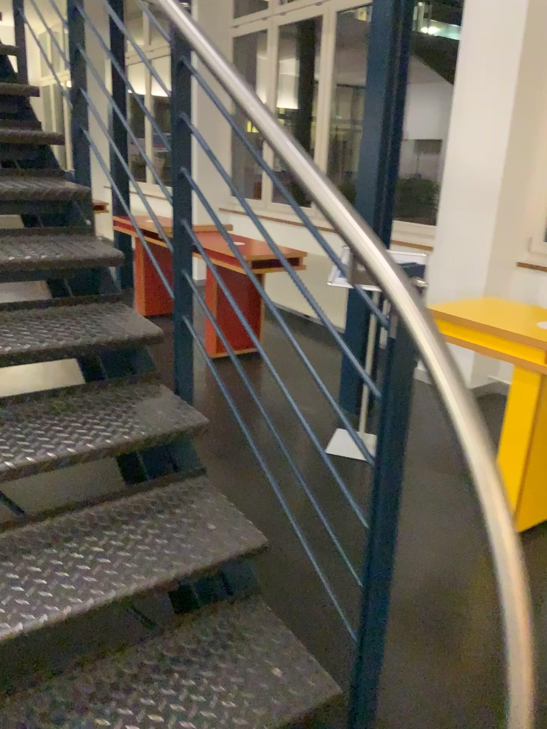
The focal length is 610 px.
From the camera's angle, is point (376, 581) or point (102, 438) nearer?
point (376, 581)

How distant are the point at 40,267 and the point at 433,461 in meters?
2.15

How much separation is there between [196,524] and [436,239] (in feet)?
10.9

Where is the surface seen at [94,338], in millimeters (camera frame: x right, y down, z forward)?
(-493, -49, 1677)

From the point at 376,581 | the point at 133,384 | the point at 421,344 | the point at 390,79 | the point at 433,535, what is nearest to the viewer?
the point at 421,344

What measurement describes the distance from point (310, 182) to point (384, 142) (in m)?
2.49

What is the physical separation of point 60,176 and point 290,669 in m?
1.83

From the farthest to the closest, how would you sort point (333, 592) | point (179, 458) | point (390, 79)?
point (390, 79), point (333, 592), point (179, 458)

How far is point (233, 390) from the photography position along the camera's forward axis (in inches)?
159

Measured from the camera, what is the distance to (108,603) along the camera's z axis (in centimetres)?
155

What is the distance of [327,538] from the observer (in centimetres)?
245

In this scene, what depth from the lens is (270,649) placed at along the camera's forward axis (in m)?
1.28

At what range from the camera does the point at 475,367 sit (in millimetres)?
4277

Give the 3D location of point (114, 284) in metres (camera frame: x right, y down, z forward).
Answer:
(-0.52, -0.24, 2.00)

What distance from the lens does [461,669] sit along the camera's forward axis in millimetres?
1895

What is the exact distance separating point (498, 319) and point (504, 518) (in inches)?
78.2

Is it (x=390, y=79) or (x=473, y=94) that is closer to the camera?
(x=390, y=79)

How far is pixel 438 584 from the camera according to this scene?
7.44 ft

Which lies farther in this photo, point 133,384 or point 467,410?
point 133,384

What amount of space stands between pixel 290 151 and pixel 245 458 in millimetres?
2309

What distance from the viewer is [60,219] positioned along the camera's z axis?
215 cm

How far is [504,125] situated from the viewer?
11.9 ft

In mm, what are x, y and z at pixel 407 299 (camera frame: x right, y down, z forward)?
(201, -86, 906)
